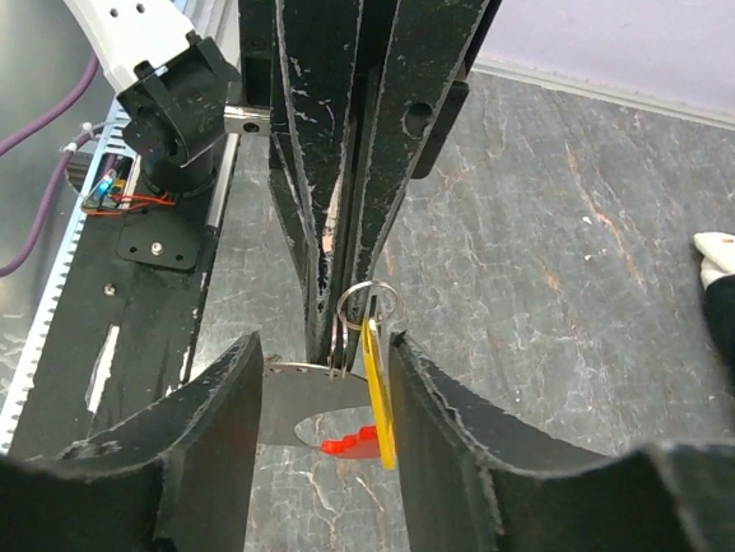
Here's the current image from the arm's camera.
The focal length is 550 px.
Q1. Can you tell if the point at (689, 247) is closer to the camera than the point at (577, 374)? Reply YES or NO.
A1. NO.

Q2. Can you tell if the point at (464, 506) is closer to the camera than the point at (721, 333)? Reply YES or NO.
A2. YES.

Q3. Can you tell if the point at (159, 87) is closer to the camera than the point at (463, 129)? Reply YES or NO.
A3. YES.

Q4. Estimate how far the point at (689, 247) lies from the point at (464, 506) in the physical scene. Tell me briefly.
A4. 668 millimetres

